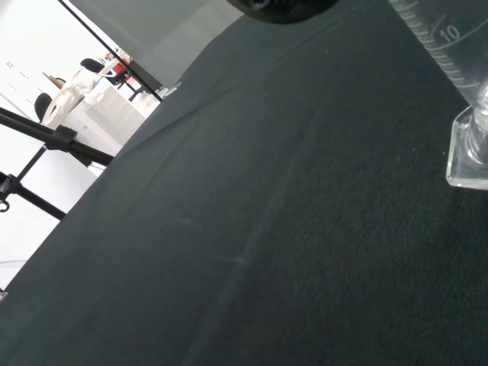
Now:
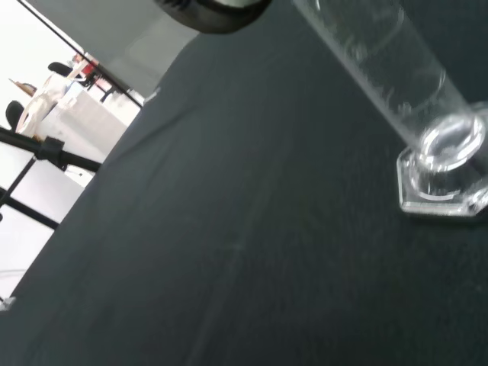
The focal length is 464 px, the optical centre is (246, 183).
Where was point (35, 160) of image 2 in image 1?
[45, 149]
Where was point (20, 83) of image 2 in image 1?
[53, 77]
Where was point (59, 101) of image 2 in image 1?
[86, 95]
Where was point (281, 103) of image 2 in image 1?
[310, 94]
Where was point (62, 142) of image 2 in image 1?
[75, 132]
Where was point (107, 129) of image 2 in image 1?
[132, 126]
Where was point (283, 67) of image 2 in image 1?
[315, 56]
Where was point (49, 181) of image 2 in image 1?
[67, 172]
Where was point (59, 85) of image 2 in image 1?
[87, 80]
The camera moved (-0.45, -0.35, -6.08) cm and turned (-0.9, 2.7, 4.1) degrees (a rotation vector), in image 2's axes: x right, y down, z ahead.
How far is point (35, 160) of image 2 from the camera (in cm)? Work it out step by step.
Same point in image 1: (45, 149)
Lens distortion: small
With the camera's turn undone = (45, 149) rotated by (0.9, -2.7, -4.1) degrees = (16, 156)
Disparity in x = 16 - 35 = -19 px
Pixels from centre = 16 - 246 = -230 px
Depth = (focal length * move right - pixels from centre * move ahead) / disparity = (464 * (-0.45) - (-230) * (-6.08)) / (-19) = (-208.8 - 1398.4) / (-19) = -1607.2 / (-19) = 84.6 cm
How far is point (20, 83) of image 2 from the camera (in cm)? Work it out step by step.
Same point in image 1: (53, 77)
Lens distortion: small
With the camera's turn undone = (53, 77) rotated by (0.9, -2.7, -4.1) degrees = (18, 82)
Disparity in x = 18 - 20 = -2 px, too small to triangulate
Estimated depth ≈ 605.9 cm
